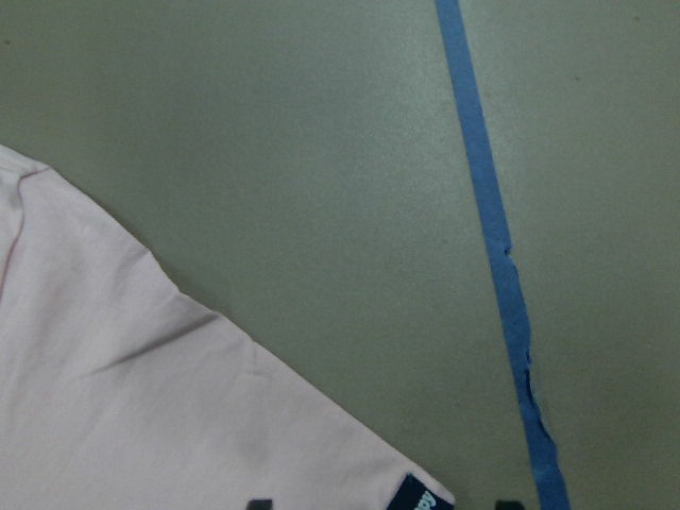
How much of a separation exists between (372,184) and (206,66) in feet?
0.324

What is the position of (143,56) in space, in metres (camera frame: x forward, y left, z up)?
(0.236, 0.095, 0.094)

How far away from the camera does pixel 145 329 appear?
0.668 feet

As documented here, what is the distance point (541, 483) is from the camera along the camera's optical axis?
17.4 cm

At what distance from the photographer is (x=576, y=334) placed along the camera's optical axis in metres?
0.184

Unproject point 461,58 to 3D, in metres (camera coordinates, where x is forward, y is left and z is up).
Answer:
(0.215, -0.053, 0.085)

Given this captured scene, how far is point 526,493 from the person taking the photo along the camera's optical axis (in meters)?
0.174

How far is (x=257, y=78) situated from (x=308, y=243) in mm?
83

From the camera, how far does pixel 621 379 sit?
178 mm

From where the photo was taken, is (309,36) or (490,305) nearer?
(490,305)

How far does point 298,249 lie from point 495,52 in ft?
0.397

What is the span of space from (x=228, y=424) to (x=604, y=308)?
15.0cm

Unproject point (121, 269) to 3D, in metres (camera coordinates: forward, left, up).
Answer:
(0.211, 0.094, -0.007)

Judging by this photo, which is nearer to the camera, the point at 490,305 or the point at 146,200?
the point at 490,305

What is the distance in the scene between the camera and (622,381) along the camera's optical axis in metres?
0.178

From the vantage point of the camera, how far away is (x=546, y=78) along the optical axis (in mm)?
208

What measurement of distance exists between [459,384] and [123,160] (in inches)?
6.88

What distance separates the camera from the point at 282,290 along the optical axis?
0.202 m

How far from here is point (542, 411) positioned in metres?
0.179

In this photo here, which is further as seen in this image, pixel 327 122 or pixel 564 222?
pixel 327 122

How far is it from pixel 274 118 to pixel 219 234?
57 mm
